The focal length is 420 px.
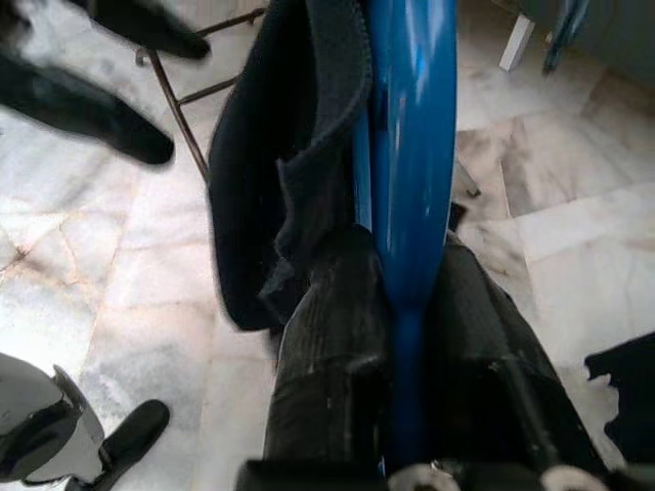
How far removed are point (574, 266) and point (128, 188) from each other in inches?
42.41

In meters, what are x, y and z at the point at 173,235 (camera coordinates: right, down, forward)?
(-0.352, -0.010, 0.936)

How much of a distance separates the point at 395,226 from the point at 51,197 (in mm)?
1188

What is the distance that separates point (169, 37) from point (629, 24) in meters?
1.05

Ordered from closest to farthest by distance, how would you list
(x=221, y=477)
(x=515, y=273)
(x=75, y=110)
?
(x=75, y=110) → (x=221, y=477) → (x=515, y=273)

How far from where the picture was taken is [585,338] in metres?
0.85

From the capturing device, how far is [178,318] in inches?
33.61

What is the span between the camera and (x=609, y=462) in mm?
733

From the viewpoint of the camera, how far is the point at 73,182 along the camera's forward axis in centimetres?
103.7

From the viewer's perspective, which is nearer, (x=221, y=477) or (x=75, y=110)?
(x=75, y=110)

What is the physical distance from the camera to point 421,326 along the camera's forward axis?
6.5 centimetres

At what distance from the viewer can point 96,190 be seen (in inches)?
39.97

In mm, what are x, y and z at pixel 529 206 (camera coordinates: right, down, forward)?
(502, -84, 1016)

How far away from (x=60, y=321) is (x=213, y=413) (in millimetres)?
392

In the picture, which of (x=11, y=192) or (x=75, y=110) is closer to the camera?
(x=75, y=110)

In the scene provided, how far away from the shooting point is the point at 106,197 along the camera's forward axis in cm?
100.2

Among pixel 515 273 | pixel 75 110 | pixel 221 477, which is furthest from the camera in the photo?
pixel 515 273

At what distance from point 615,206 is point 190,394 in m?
1.08

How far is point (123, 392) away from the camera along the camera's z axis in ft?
2.56

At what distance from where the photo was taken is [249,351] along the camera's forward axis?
0.80 m

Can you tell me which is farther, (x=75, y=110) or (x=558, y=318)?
(x=558, y=318)

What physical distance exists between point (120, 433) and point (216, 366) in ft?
0.63

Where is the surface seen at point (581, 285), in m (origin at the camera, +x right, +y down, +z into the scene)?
(0.565, 0.102, 0.906)
